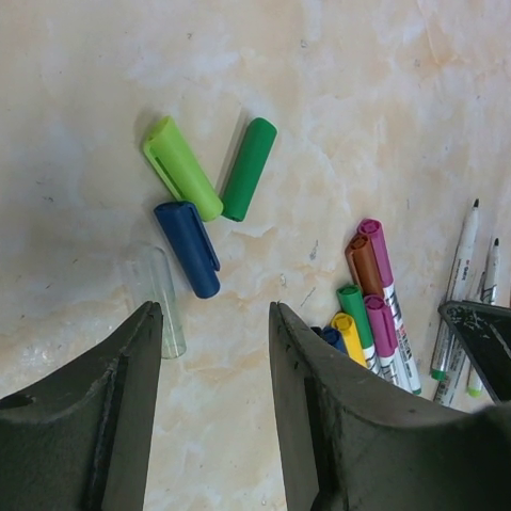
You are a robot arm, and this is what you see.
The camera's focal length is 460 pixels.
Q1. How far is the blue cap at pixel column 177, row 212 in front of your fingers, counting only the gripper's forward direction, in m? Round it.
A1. 0.04 m

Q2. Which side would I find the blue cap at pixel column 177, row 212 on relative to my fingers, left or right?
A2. left

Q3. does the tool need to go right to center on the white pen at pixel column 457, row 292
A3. yep

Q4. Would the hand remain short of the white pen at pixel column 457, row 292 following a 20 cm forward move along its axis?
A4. nope

